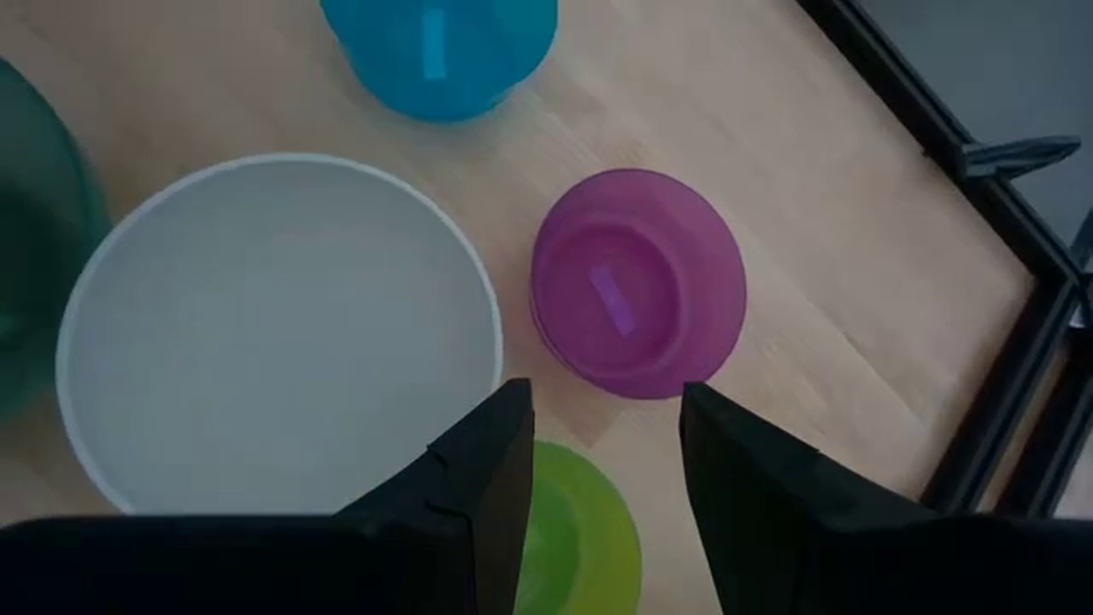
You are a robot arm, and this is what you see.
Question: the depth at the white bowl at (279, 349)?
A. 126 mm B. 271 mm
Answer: B

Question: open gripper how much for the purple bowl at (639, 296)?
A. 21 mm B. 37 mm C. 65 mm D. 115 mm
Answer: D

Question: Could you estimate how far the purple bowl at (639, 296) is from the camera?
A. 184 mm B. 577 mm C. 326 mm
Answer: C

